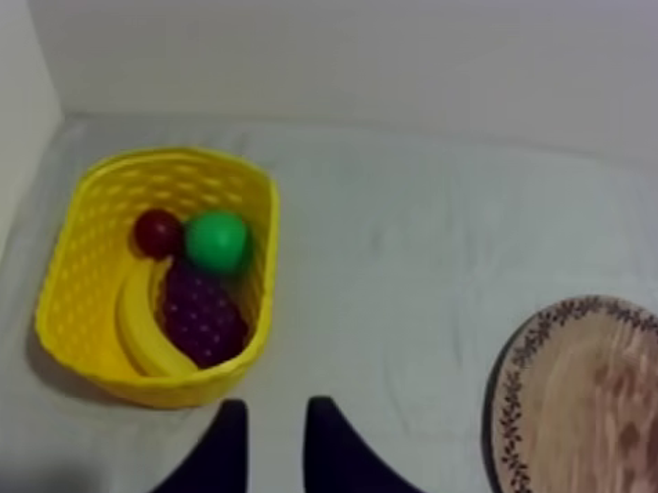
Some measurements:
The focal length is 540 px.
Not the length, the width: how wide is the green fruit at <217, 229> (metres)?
It's about 0.060 metres across.

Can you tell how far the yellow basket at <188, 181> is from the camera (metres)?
Estimated at 0.514 metres.

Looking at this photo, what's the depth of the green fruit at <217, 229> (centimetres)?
Roughly 49.4 centimetres from the viewpoint.

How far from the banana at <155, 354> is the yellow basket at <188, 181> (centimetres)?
My estimate is 16.9 centimetres.

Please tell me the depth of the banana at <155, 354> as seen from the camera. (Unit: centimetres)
That's 46.4 centimetres.

